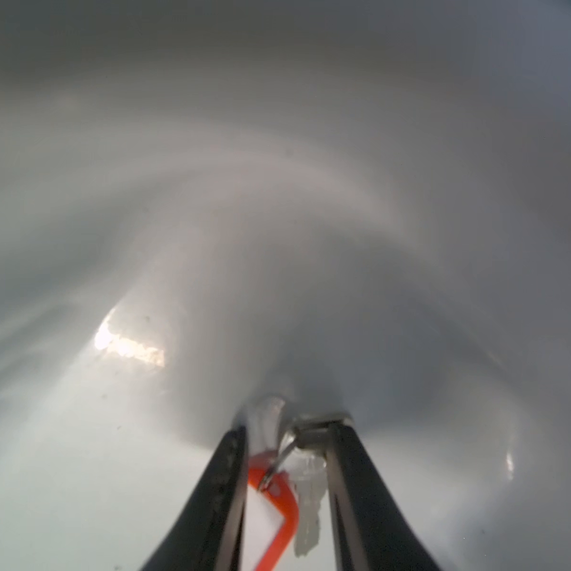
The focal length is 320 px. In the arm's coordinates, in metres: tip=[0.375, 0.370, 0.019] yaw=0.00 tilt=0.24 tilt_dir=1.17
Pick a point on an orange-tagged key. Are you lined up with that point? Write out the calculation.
Orange-tagged key: pixel (279, 486)
Going straight down, the gripper lands at: (278, 461)
Gap right in the image ≈ 0.000 m
Gap up in the image ≈ -0.005 m
Image right, in the arm's axes = (cos(yaw), sin(yaw)) = (cos(0.00), sin(0.00)) = (1.000, 0.000)
Image up, in the arm's axes = (-sin(yaw), cos(yaw)) = (0.000, 1.000)
Move = gap right · image right + gap up · image up = 0.000 · (1.000, 0.000) + (-0.005) · (0.000, 1.000) = (0.000, -0.005) m
Target = tip + move = (0.375, 0.370) + (0.000, -0.005) = (0.375, 0.365) m
Distance to move = √(0.000² + (-0.005)²) = 0.005 m
Lined up (within 0.02 m)? 0.005 < 0.02, so yes
